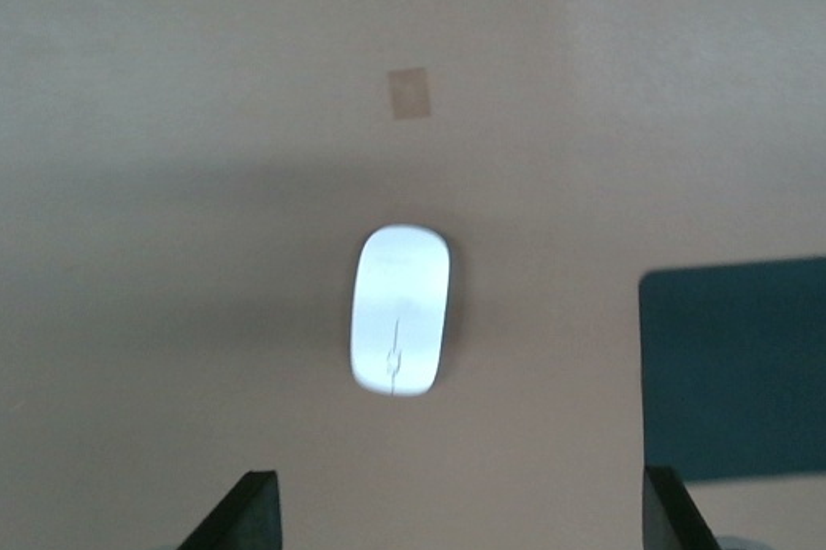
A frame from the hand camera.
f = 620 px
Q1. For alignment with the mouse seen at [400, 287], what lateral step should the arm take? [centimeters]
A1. For the mouse seen at [400, 287]: 5.6 cm to the left.

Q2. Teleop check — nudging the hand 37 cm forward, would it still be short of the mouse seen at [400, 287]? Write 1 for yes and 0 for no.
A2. 0

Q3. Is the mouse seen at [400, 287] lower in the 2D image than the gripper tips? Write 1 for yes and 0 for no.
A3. 0.

